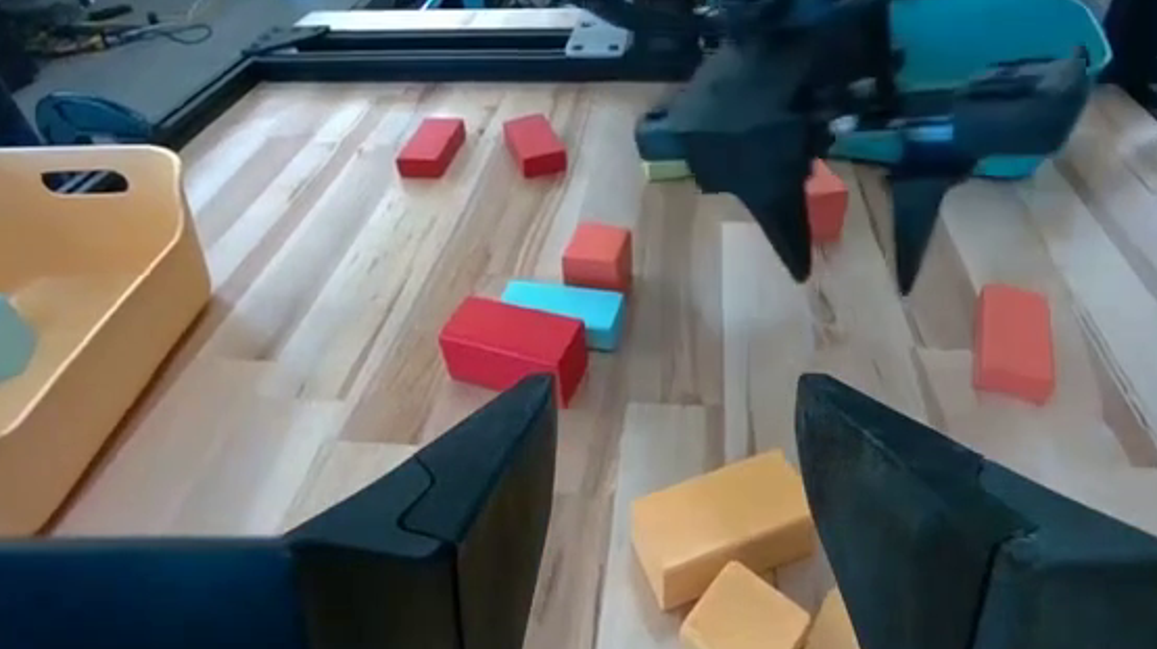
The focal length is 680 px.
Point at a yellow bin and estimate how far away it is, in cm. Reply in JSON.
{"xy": [90, 259], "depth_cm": 38.1}
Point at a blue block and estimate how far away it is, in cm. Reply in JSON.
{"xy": [592, 305], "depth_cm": 33.3}
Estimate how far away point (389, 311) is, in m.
0.36
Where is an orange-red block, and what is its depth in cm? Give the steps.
Location: (1016, 339)
Endpoints: (976, 344), (1051, 344)
Size in the image = 1051 − 976 = 75 px
Real size ≈ 3.3 cm
Distance from the camera = focal length × real size / size in the image = 680 × 3.3 / 75 = 29.9 cm
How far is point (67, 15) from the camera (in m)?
3.31
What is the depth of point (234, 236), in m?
0.42
